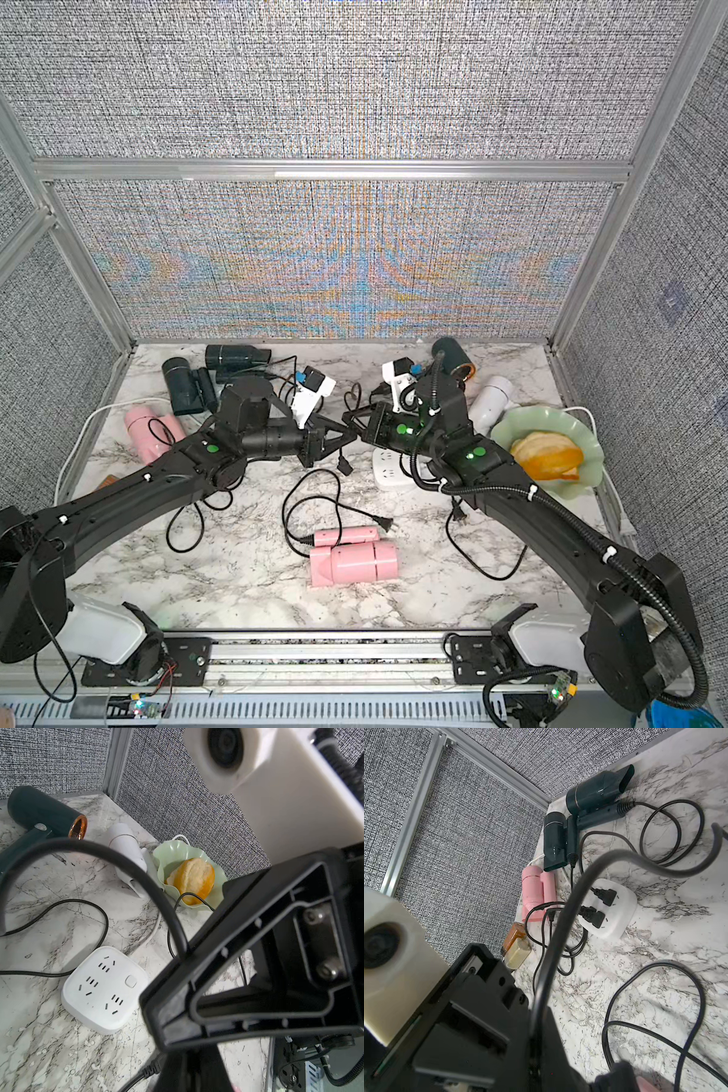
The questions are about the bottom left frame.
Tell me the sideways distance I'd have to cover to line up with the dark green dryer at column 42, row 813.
left: 260mm
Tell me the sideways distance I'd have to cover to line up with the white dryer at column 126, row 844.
left: 130mm
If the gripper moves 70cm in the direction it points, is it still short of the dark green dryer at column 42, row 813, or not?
no
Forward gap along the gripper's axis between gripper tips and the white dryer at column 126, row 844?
375mm
